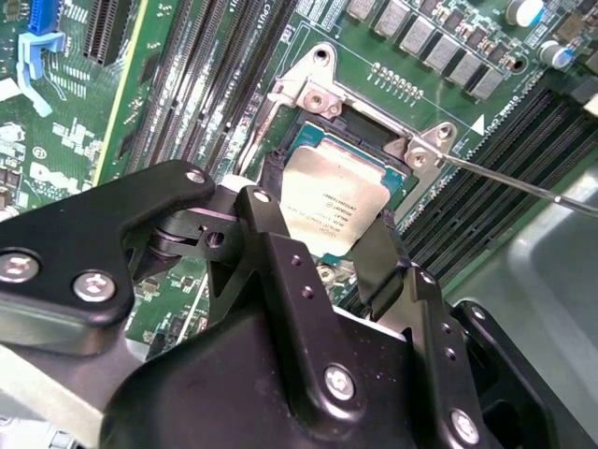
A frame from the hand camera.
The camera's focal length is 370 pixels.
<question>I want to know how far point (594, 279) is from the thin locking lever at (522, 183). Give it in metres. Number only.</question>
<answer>0.063</answer>
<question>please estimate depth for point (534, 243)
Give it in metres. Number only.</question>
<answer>0.167</answer>
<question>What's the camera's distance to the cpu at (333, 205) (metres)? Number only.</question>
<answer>0.147</answer>
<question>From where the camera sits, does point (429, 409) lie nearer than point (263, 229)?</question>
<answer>Yep.</answer>
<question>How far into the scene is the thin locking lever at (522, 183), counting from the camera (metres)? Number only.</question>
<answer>0.109</answer>
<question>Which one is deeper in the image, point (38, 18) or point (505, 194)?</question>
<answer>point (505, 194)</answer>
